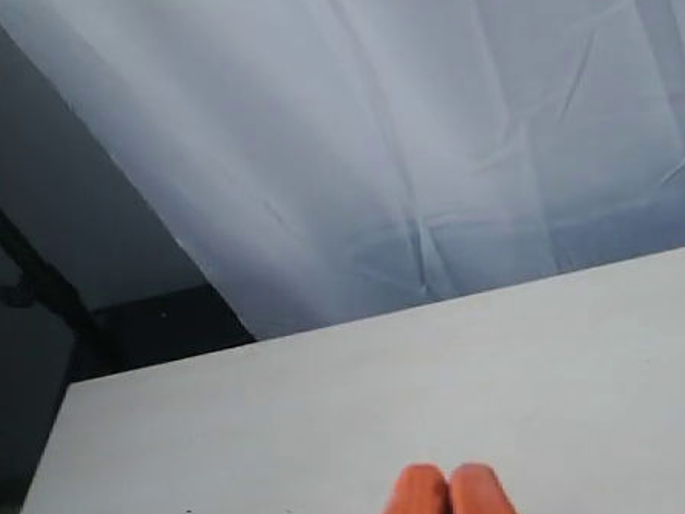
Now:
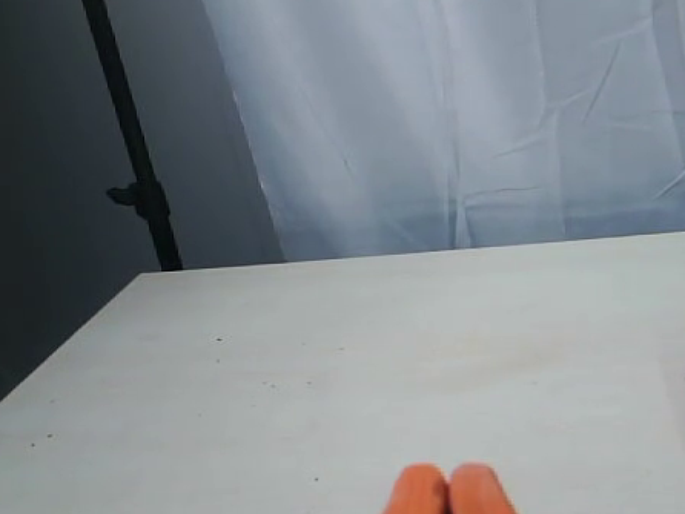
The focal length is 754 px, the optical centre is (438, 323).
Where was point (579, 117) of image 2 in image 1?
[552, 122]
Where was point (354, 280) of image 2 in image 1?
[321, 373]
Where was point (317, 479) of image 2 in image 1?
out of view
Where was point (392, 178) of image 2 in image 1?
[335, 218]
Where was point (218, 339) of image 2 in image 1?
[187, 509]
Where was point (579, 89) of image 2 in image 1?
[548, 91]
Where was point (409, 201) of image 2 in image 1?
[361, 237]
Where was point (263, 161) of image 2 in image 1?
[173, 223]
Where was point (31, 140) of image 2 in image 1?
out of view
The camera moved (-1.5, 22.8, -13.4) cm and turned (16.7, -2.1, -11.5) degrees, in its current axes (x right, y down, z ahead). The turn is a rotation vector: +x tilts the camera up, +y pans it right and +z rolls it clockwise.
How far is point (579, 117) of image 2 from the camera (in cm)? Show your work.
Match in image 1: (552, 122)
Lens distortion: small
With the camera's turn undone = (552, 122) rotated by (-16.7, 2.1, 11.5) degrees = (592, 373)
Parallax in y = 373 - 117 = 256 px
Pixels from centre = 373 - 323 = 50 px
Depth = (focal length * move down - pixels from centre * move ahead) / parallax = (754 * 22.8 - 50 * (-13.4)) / 256 = (17191.2 - (-670)) / 256 = 17861.2 / 256 = 69.8 cm
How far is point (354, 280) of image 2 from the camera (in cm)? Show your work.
Match in image 1: (321, 373)
Lens distortion: small
With the camera's turn undone = (321, 373) rotated by (-16.7, 2.1, 11.5) degrees = (312, 579)
Parallax in y = 579 - 280 = 299 px
Pixels from centre = 579 - 323 = 256 px
Depth = (focal length * move down - pixels from centre * move ahead) / parallax = (754 * 22.8 - 256 * (-13.4)) / 299 = (17191.2 - (-3430.4)) / 299 = 20621.6 / 299 = 69.0 cm
